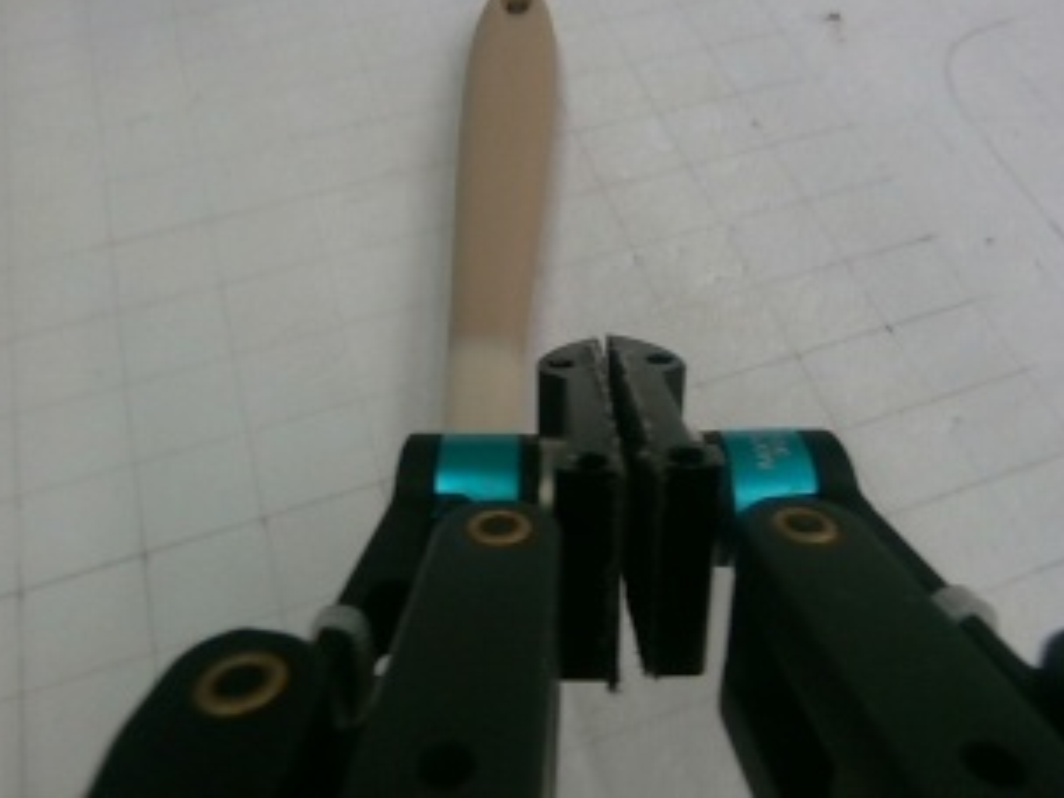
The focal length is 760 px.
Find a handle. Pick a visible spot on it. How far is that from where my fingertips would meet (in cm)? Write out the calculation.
Where the fingertips would meet: pixel (584, 435), depth: about 11.2 cm
Handle: pixel (505, 127), depth: about 18.4 cm
Ahead = object depth - fingertip depth = 18.4 - 11.2 = 7.2 cm
Right of the fingertips: about -1.3 cm
Down from the fingertips: about -6.9 cm
Straight-line distance = sqrt(ahead^2 + right^2 + down^2) = sqrt(7.2^2 + (-1.3)^2 + (-6.9)^2) = 10.1 cm
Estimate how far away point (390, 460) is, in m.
0.152
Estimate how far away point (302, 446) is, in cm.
15.3
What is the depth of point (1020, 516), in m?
0.147
